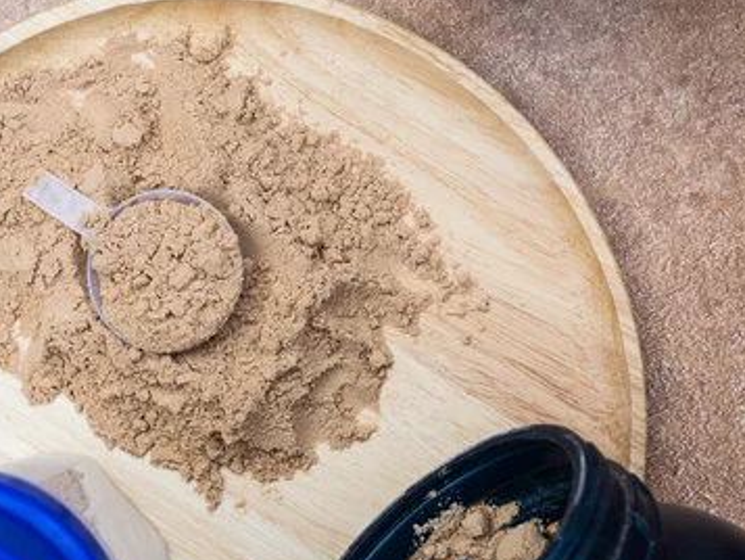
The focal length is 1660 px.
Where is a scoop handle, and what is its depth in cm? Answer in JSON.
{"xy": [63, 203], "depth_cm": 56.3}
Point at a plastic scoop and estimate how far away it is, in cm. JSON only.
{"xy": [82, 224], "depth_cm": 56.1}
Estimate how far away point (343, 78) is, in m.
0.572
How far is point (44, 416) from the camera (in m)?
0.570
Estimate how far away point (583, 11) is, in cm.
59.6
